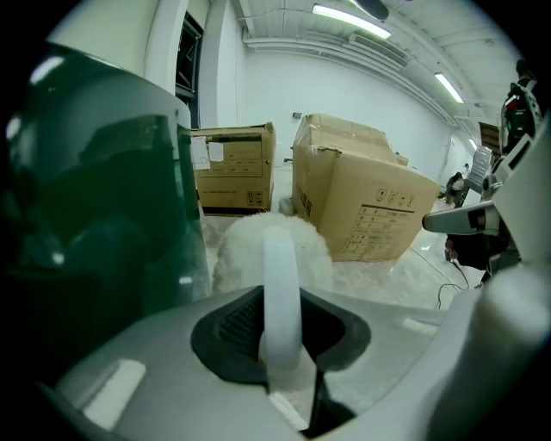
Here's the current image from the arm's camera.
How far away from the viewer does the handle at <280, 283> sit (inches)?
The depth is 3.2 inches.

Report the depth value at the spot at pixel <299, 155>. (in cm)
Estimated at 68.6 centimeters.

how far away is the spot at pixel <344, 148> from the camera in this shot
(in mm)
Estimated at 554 millimeters.

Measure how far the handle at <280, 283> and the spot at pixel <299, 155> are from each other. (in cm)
About 75.0 centimeters.

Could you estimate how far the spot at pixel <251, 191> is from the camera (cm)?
It's about 72.7 centimeters away.

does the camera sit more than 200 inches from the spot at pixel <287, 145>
No.

